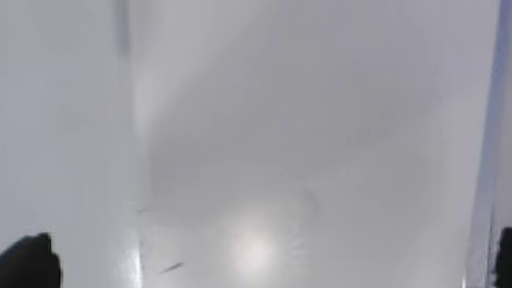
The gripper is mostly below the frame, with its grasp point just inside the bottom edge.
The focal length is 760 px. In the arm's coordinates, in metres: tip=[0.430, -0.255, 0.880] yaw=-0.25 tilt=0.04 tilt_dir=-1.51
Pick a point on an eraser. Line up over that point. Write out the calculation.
Eraser: pixel (310, 150)
Spot straight below the gripper: (271, 217)
Offset right in the picture: about 0.007 m
Offset up in the picture: about 0.013 m
Picture right, in the arm's axes = (cos(yaw), sin(yaw)) = (cos(-0.25), sin(-0.25)) = (0.969, -0.247)
Picture up, in the arm's axes = (-sin(yaw), cos(yaw)) = (0.247, 0.969)
Move = offset right * picture right + offset up * picture up = 0.007 * (0.969, -0.247) + 0.013 * (0.247, 0.969) = (0.010, 0.011) m
New position = tip + move = (0.430, -0.255) + (0.010, 0.011) = (0.440, -0.244) m
Distance to move = sqrt(0.010^2 + 0.011^2) = 0.015 m
Lined up to begin with (within 0.02 m)? 0.015 < 0.02, so yes
